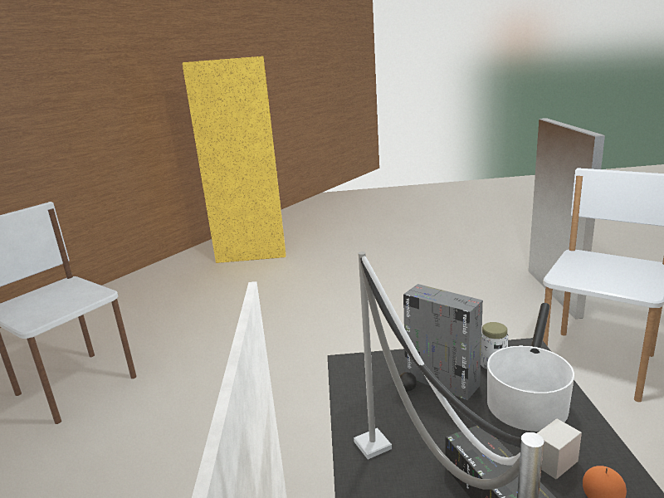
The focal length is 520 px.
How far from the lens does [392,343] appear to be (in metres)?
2.66

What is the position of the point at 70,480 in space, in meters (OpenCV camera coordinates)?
(-0.978, 0.869, 1.937)

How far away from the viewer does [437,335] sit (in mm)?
1138

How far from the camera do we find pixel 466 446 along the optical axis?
0.92m

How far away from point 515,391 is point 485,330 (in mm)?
211

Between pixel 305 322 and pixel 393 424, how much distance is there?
186.0cm

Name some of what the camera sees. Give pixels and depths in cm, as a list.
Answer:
- box [445, 337]: 112.7 cm
- jar [492, 340]: 120.4 cm
- ball [408, 381]: 116.9 cm
- pot [530, 377]: 117.7 cm

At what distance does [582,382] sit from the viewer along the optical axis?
2.25m

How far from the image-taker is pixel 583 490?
0.90m

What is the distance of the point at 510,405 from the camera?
1043 mm

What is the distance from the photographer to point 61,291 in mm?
2438

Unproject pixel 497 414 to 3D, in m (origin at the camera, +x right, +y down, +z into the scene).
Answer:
(0.347, 0.347, 1.082)

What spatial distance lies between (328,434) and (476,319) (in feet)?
3.87

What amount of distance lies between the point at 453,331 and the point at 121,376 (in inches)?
78.86

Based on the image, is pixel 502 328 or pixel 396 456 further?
pixel 502 328

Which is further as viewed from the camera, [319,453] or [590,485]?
[319,453]

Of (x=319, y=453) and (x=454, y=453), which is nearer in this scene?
(x=454, y=453)

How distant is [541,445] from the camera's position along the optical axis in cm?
58.3
